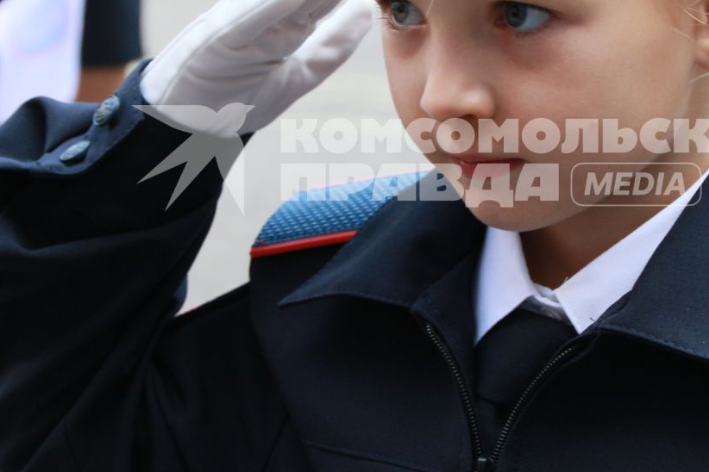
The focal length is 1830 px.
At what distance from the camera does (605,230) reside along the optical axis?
4.96ft

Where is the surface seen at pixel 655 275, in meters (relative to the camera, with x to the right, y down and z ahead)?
(0.23, 0.03, 1.40)

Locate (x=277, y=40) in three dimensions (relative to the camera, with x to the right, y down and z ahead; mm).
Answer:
(-69, -175, 1638)

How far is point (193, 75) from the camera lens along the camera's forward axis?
1.61 m

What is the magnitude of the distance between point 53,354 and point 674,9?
62cm

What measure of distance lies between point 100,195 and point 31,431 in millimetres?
226

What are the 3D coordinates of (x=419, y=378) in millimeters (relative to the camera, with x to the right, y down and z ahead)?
(53, 116, 1500)

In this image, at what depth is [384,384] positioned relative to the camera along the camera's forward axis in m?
1.51

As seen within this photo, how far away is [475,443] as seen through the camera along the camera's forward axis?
1446mm

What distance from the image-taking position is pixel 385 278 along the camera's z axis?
1499 millimetres

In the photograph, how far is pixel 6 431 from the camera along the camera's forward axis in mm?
1655

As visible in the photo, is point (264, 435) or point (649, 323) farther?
point (264, 435)

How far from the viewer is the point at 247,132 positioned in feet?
5.57

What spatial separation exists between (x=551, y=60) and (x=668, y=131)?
14 cm

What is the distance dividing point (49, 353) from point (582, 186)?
0.51 metres

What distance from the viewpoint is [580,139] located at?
4.44 ft

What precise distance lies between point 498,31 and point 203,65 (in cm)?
36

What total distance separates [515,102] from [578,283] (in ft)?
0.68

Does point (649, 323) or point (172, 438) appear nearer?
point (649, 323)

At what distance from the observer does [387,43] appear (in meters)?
1.41
